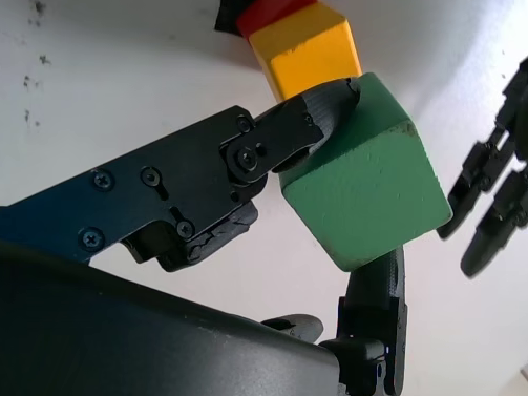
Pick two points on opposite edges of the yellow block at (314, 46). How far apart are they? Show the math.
Actual size ~ 4.7 cm
Opposite edges: (261, 63), (351, 35)
Size in pixels = sqrt((351 - 261)**2 + (63 - 35)**2) = 94 px
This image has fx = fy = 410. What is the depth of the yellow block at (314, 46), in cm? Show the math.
Depth = focal length * actual size / size in pixels = 410 * 4.7 / 94 = 20.5 cm
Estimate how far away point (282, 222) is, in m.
0.391
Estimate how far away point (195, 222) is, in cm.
8.7
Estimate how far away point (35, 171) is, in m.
0.301
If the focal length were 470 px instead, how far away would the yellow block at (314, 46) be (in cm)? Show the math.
Depth = focal length * actual size / size in pixels = 470 * 4.7 / 94 = 23.5 cm
